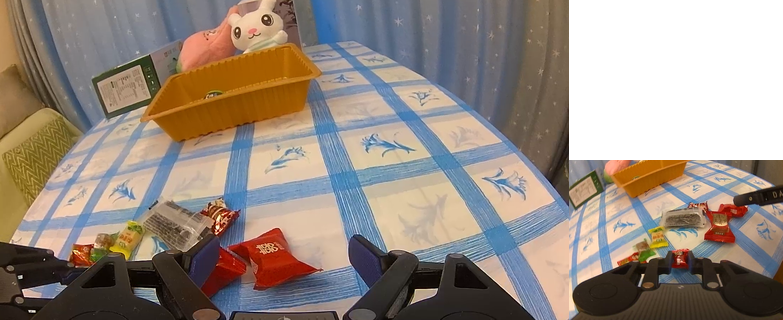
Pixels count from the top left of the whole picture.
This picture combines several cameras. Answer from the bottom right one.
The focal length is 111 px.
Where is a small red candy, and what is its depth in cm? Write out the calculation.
Pixel: (680, 262)
Opposite edges: (679, 268), (680, 248)
Size in pixels = √((680 − 679)² + (268 − 248)²) = 20 px
Real size ≈ 2.6 cm
Depth = focal length × real size ÷ size in pixels = 111 × 2.6 ÷ 20 = 14.4 cm
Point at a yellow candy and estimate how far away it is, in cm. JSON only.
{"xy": [657, 237], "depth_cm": 19.2}
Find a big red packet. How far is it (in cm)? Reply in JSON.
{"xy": [719, 226], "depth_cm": 17.1}
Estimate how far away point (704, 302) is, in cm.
4.6
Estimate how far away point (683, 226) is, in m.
0.218
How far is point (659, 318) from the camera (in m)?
0.035
